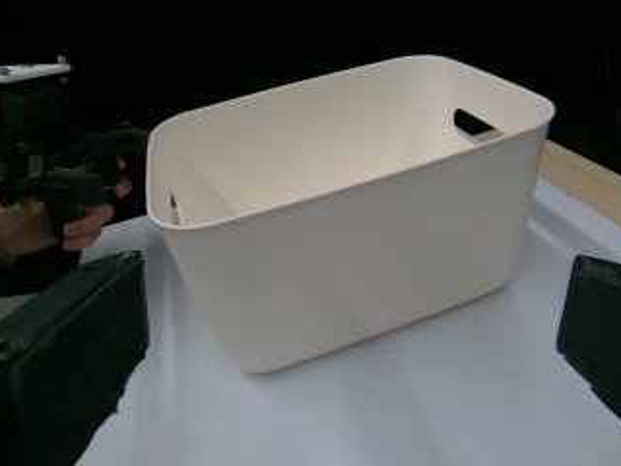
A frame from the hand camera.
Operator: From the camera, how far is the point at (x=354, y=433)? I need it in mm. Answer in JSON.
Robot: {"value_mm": 269}
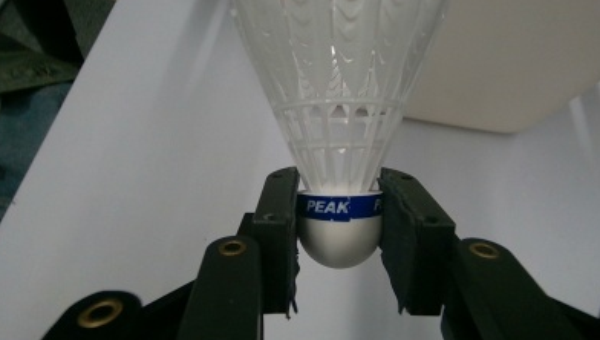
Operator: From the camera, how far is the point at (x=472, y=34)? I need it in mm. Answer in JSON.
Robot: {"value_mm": 179}
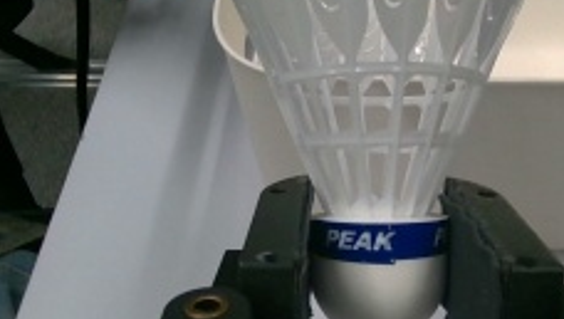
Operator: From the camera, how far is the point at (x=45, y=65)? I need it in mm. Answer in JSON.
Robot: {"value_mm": 1304}
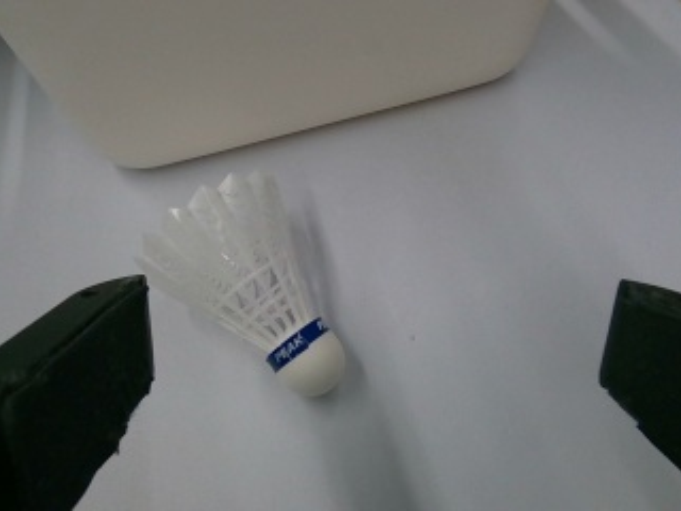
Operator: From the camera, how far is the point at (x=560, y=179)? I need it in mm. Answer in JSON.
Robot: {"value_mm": 225}
